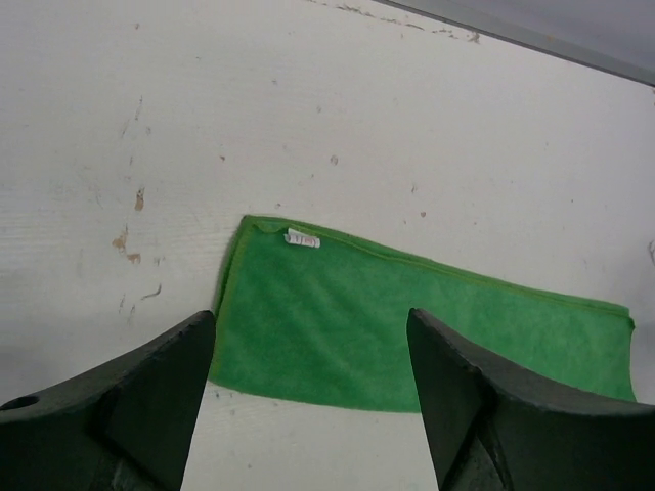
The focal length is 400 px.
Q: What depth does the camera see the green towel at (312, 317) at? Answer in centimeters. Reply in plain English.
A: Approximately 33.5 cm.
